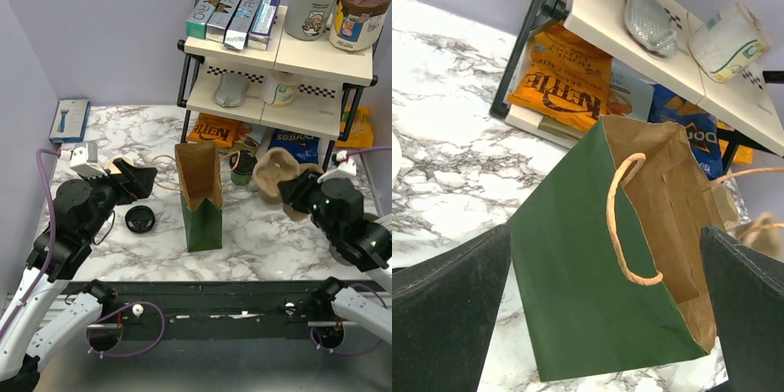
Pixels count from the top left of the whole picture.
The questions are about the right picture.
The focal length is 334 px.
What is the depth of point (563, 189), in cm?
34.1
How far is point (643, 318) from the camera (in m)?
0.268
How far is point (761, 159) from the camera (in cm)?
90.5
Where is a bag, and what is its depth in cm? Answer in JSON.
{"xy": [601, 281], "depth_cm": 30.5}
